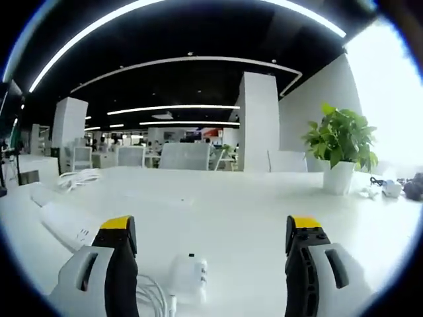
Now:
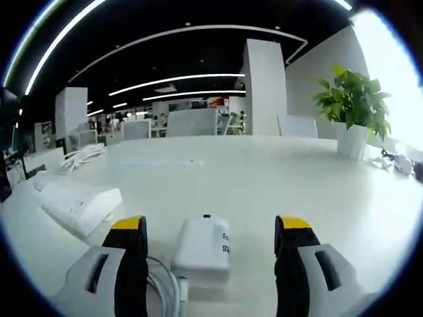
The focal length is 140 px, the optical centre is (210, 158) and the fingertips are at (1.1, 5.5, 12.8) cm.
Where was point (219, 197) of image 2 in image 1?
[205, 238]
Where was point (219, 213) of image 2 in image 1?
[204, 252]
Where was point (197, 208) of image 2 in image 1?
[185, 246]
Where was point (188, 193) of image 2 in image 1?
[177, 231]
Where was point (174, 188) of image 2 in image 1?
[165, 226]
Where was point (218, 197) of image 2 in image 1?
[204, 237]
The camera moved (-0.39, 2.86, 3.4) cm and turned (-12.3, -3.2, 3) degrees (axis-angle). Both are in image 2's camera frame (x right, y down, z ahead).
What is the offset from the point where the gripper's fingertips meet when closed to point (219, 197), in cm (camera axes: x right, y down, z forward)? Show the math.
Match in image 1: (205, 238)
Lens distortion: too large to triangulate
Estimated depth ≈ 21.2 cm
Right of the camera ≈ 1.3 cm
Down from the camera ≈ 6.1 cm
Offset = (right, down, depth) − fingertips = (1.3, 6.1, 21.2) − (1.1, 5.5, 12.8) = (0.2, 0.6, 8.4) cm
Between the fingers? no
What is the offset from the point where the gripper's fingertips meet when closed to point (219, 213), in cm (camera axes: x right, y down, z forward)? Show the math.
Match in image 1: (204, 252)
Lens distortion: too large to triangulate
Estimated depth ≈ 17.3 cm
Right of the camera ≈ 1.2 cm
Down from the camera ≈ 7.2 cm
Offset = (right, down, depth) − fingertips = (1.2, 7.2, 17.3) − (1.1, 5.5, 12.8) = (0.1, 1.7, 4.5) cm
Between the fingers? no
